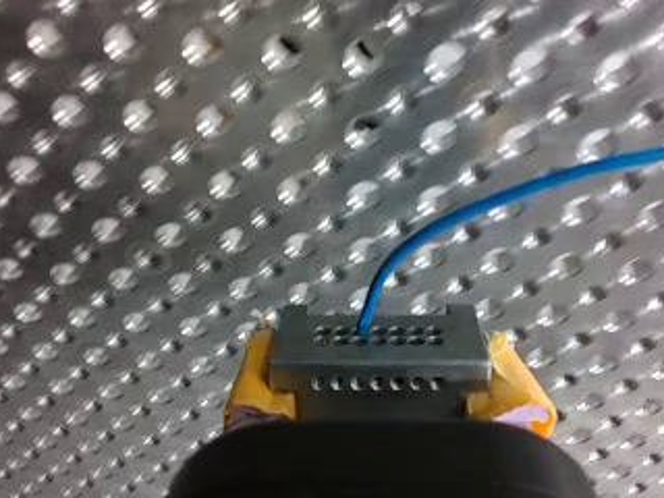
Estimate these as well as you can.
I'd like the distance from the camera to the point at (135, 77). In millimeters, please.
Looks like 168 mm.
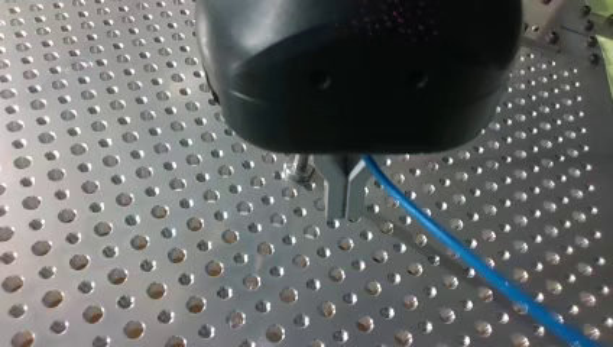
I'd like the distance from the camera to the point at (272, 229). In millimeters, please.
Looks like 242 mm.
